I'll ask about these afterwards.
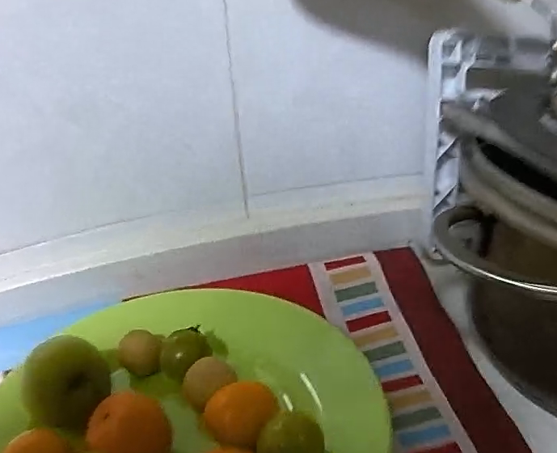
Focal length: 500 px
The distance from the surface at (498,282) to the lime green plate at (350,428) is 9 centimetres.
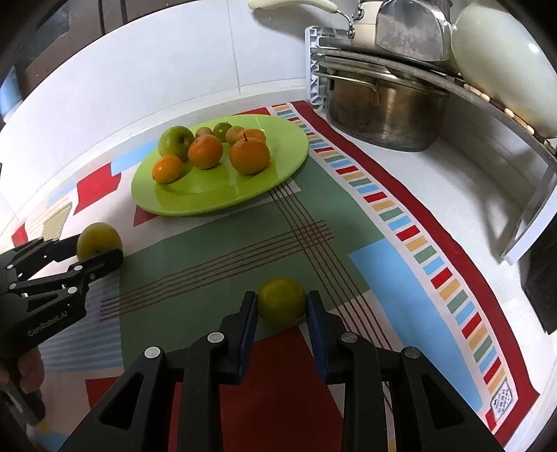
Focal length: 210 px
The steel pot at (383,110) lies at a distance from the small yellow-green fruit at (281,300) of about 26 centimetres.
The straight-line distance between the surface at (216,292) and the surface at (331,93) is 30 centimetres.
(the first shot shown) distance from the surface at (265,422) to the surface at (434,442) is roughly 8 centimetres
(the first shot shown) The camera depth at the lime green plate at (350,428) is 21 centimetres.
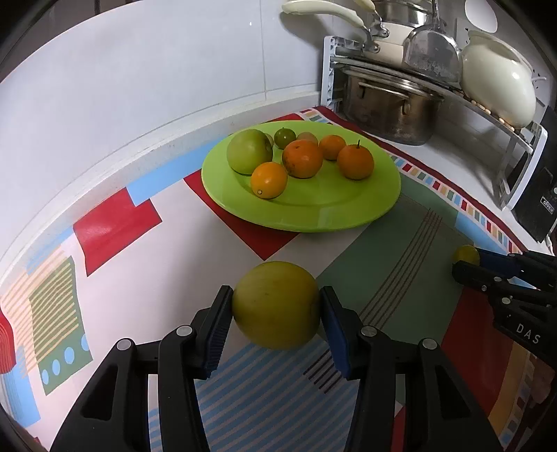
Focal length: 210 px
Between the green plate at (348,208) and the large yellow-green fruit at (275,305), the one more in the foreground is the large yellow-green fruit.
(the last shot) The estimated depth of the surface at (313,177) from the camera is 22 centimetres.
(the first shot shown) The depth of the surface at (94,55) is 27 centimetres.
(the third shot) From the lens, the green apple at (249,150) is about 20 centimetres away.
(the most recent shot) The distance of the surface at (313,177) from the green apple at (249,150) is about 7 centimetres.
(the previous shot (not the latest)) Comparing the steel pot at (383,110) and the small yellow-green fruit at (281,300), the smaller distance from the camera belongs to the small yellow-green fruit.
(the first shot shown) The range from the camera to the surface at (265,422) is 20 centimetres.
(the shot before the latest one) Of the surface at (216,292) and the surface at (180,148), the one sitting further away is the surface at (180,148).
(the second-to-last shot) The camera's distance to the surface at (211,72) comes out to 26 centimetres.
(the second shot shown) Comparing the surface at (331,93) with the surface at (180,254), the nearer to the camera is the surface at (180,254).
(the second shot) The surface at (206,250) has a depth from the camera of 16 centimetres.
